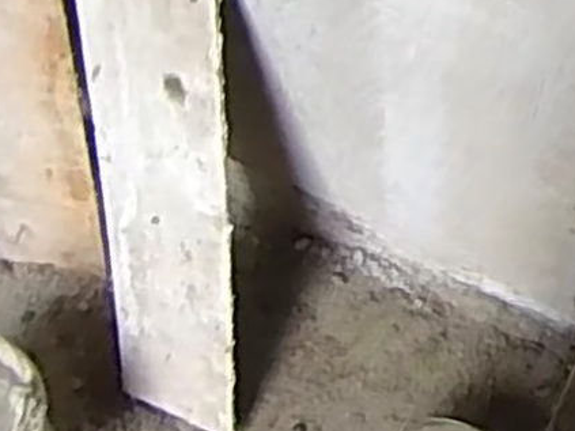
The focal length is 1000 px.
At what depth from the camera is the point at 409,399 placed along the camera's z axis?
5.052ft

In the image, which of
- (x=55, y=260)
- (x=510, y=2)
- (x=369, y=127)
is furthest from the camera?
(x=55, y=260)

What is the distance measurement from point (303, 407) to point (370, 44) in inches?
28.04

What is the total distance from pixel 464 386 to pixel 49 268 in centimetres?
66.4

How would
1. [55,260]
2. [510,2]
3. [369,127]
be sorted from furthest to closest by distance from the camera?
1. [55,260]
2. [369,127]
3. [510,2]

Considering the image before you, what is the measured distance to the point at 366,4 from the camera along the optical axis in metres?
0.974

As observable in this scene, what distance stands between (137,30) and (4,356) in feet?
1.821

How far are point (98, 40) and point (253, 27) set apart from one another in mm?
174

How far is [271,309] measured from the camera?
163.5cm

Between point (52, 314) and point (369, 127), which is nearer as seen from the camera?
point (369, 127)

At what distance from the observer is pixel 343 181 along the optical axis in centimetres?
137.4

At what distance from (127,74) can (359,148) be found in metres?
0.301

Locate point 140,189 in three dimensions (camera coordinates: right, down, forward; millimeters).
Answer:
(-182, -34, 1300)

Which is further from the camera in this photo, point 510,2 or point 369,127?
point 369,127

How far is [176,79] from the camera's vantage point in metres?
1.131

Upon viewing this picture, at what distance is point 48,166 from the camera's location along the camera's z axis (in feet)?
4.829

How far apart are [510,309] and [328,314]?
293mm

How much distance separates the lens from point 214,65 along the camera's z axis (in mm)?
1097

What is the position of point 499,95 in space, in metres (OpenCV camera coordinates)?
(0.212, -0.120, 0.979)

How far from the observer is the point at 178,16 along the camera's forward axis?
42.62 inches

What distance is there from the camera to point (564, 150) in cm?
100.1

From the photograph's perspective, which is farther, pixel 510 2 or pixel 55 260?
pixel 55 260

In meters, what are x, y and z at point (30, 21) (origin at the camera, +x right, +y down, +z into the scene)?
(-0.306, -0.235, 1.249)
